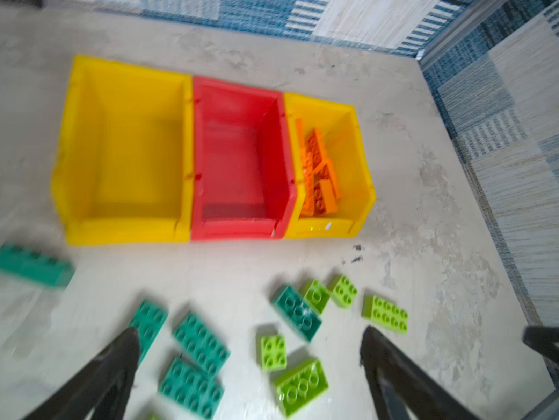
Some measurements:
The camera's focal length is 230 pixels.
(1) So how far is the surface at (x=479, y=280) from the surface at (x=489, y=53)?
Solution: about 18.3 inches
(2) How far off is the surface at (x=484, y=226) from whoever took this picture?
Solution: about 22.1 inches
(3) Tell me the distance from the viewpoint to the surface at (x=489, y=53).
Solution: about 22.9 inches
(4) Need depth of the surface at (x=479, y=280) from the camera.
Solution: about 20.0 inches
